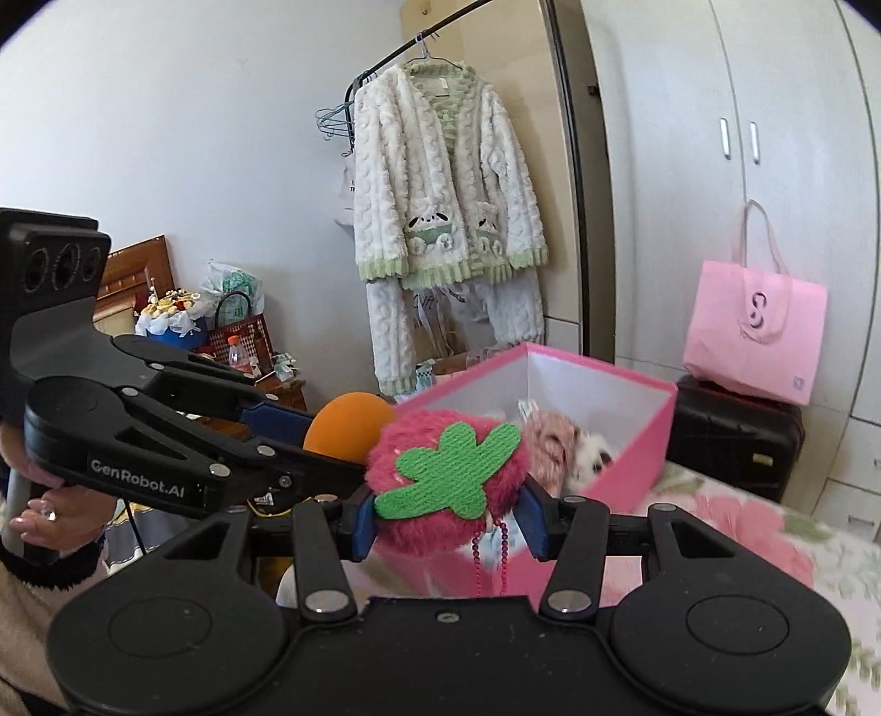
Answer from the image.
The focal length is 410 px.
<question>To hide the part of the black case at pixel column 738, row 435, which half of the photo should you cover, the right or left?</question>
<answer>right</answer>
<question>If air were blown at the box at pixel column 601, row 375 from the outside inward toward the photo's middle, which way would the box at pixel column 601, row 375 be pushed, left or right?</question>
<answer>left</answer>
